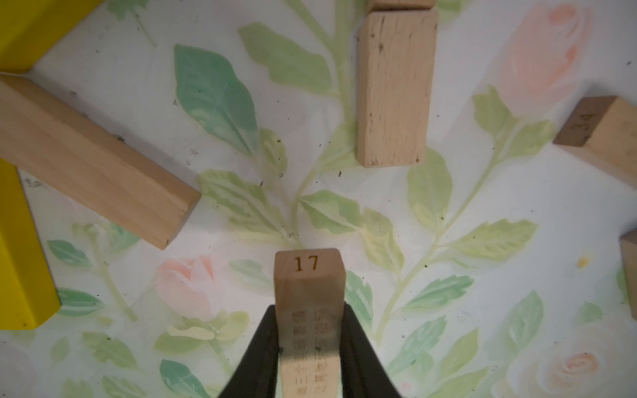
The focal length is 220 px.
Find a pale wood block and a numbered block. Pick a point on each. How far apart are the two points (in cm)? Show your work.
Pale wood block: pixel (51, 141), depth ≈ 9.5 cm
Numbered block: pixel (308, 271), depth ≈ 7.5 cm
Offset across the image ≈ 11.9 cm
Depth offset = 9.5 - 7.5 = 2.0 cm
Straight-line distance = √(offset across the image² + depth offset²) = √(11.9² + 2.0²) = 12.1 cm
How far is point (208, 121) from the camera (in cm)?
11.0
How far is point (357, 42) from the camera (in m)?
0.104
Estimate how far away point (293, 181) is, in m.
0.121
